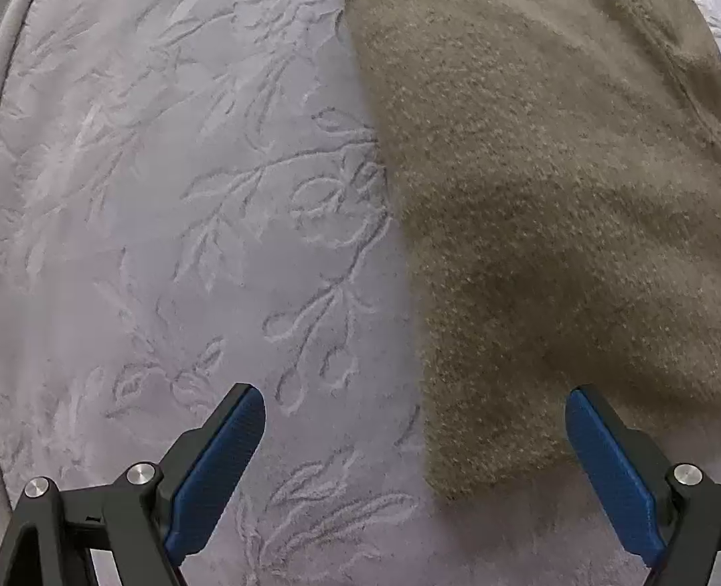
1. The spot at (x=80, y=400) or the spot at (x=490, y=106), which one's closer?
The spot at (x=490, y=106)
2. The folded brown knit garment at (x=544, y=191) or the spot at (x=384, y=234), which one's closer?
The folded brown knit garment at (x=544, y=191)
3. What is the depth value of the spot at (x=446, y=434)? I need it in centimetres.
Approx. 13.1 centimetres
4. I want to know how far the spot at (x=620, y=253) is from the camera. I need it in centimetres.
Approx. 12.3 centimetres
